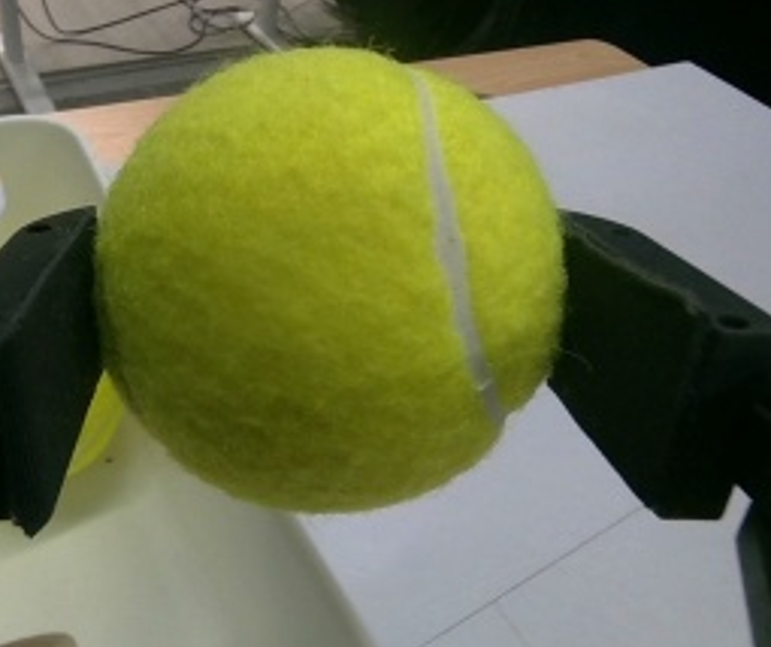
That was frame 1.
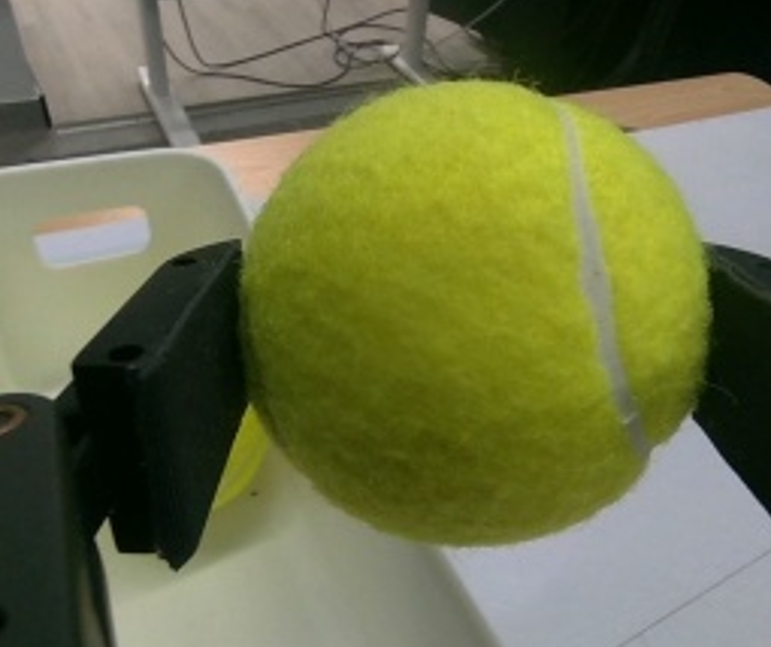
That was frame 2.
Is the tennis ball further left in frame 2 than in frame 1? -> no
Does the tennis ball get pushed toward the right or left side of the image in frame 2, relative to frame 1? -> right
